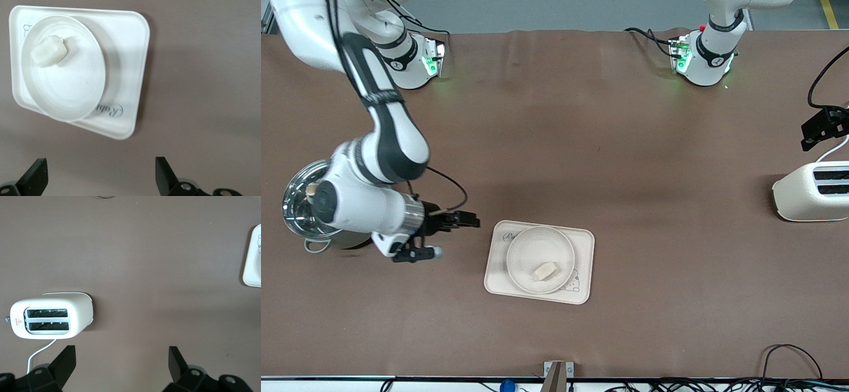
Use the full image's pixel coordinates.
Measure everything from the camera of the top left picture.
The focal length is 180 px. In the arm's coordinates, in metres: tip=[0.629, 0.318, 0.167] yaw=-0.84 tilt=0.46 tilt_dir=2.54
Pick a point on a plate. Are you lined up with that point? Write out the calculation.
Plate: at (70, 82)
Spot straight below the gripper: (149, 108)
Error right in the picture ≈ -0.158 m
Error up in the picture ≈ 0.038 m
Picture right, in the arm's axes = (cos(yaw), sin(yaw)) = (cos(-0.84), sin(-0.84)) = (0.667, -0.745)
Picture up, in the arm's axes = (-sin(yaw), cos(yaw)) = (0.745, 0.667)
Move = error right * picture right + error up * picture up = -0.158 * (0.667, -0.745) + 0.038 * (0.745, 0.667) = (-0.077, 0.143) m
Goal = tip + move = (0.629, 0.318) + (-0.077, 0.143) = (0.552, 0.461) m
Length of the move = sqrt((-0.077)^2 + 0.143^2) = 0.162 m
Lined up (within 0.02 m)? 0.162 >= 0.02, so no
